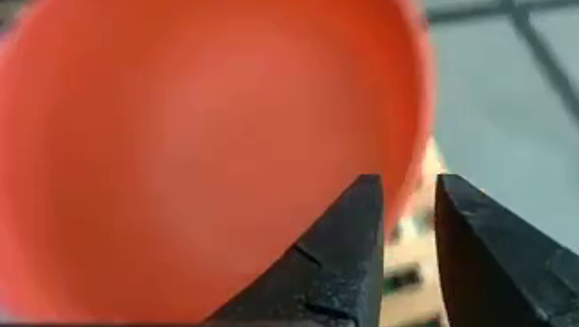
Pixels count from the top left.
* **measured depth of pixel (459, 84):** 166.5 cm
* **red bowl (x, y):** (194, 111)
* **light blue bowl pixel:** not visible
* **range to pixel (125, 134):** 22.2 cm
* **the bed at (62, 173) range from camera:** not in frame
